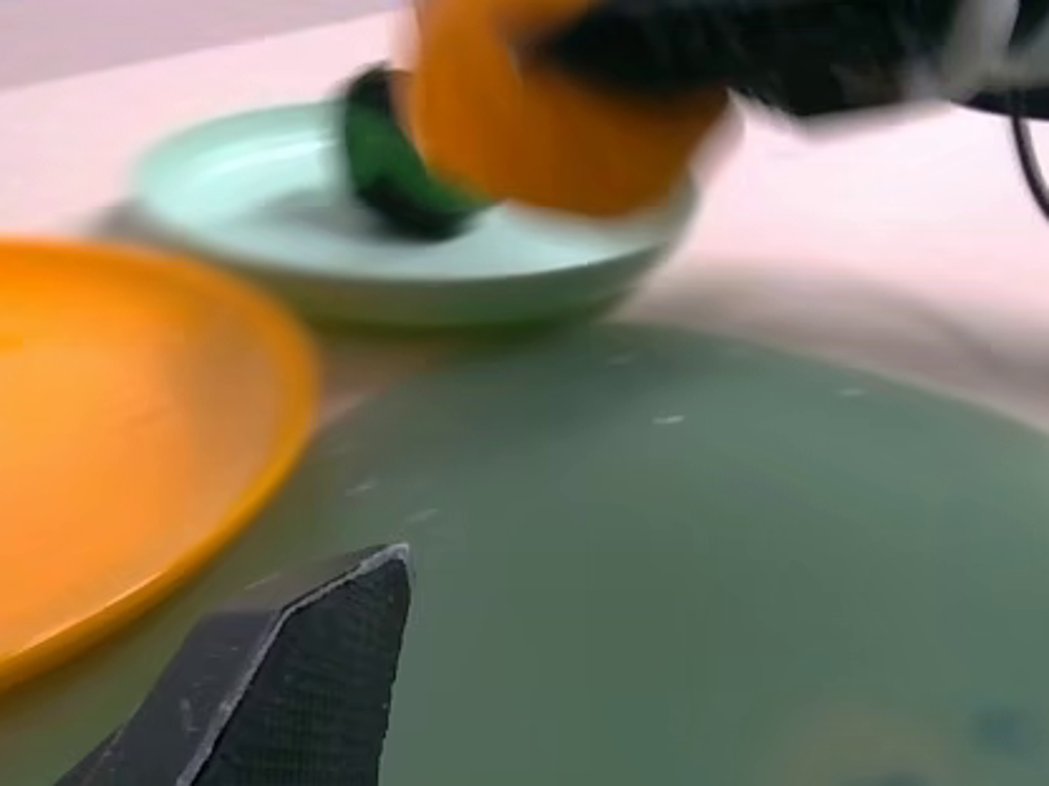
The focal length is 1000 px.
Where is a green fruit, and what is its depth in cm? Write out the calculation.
Location: (392, 180)
Edges: (343, 96), (450, 236)
Apparent span = √((450 - 343)² + (236 - 96)²) = 176 px
True span ≈ 5.6 cm
Distance from the camera = focal length × true span / apparent span = 1000 × 5.6 / 176 = 31.8 cm
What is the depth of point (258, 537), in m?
0.209
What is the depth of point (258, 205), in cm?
35.3
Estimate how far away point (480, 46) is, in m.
0.183
